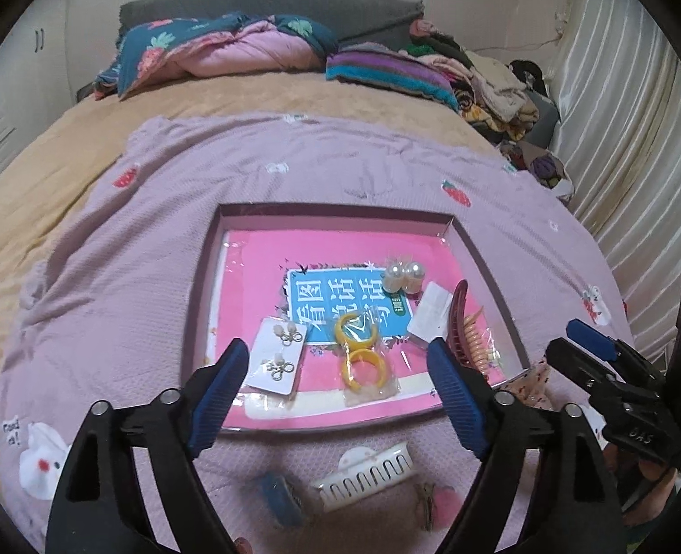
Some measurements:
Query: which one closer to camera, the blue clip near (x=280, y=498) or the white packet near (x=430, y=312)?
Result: blue clip
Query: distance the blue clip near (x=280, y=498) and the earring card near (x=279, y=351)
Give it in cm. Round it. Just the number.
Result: 11
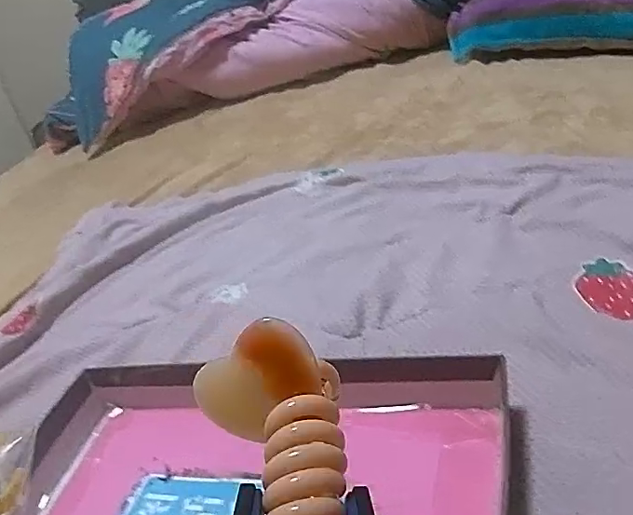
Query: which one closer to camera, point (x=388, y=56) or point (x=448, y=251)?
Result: point (x=448, y=251)
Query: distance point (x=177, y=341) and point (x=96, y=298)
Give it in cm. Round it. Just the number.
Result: 16
